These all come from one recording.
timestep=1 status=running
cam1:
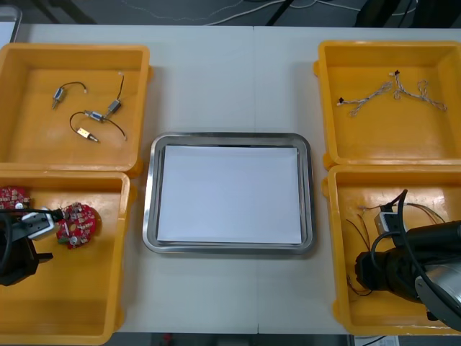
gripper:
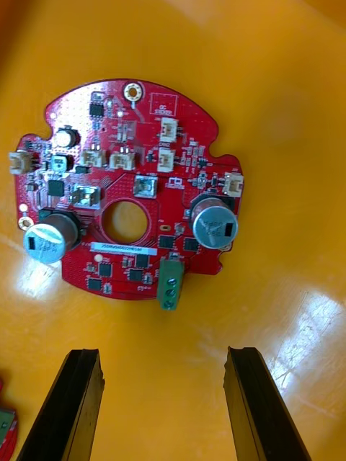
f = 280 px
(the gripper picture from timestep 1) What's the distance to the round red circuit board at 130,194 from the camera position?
The distance from the camera to the round red circuit board at 130,194 is 11.4 centimeters.
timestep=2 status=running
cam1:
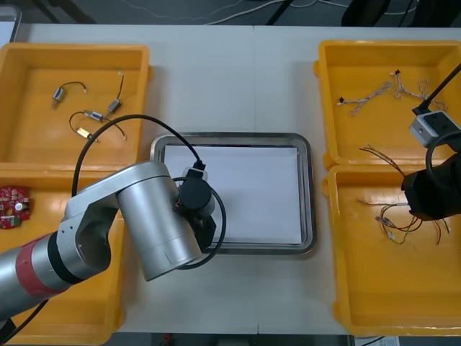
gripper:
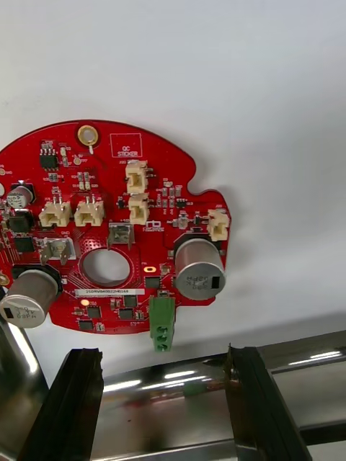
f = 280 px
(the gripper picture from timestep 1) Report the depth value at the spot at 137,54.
Looking through the camera, the spot at 137,54 is about 11.4 centimeters away.
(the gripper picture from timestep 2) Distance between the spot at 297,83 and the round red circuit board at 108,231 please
The spot at 297,83 and the round red circuit board at 108,231 are 8.2 centimeters apart.
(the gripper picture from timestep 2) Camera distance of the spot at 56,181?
From the look of it, the spot at 56,181 is 9.2 centimeters from the camera.
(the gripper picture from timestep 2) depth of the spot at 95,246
The spot at 95,246 is at a depth of 10.4 centimeters.
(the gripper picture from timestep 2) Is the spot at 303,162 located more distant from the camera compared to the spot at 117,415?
No.
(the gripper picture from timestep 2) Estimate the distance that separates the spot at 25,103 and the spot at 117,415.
The distance of the spot at 25,103 from the spot at 117,415 is about 13.4 centimeters.
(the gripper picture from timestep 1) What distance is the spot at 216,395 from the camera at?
The depth of the spot at 216,395 is 14.0 centimeters.
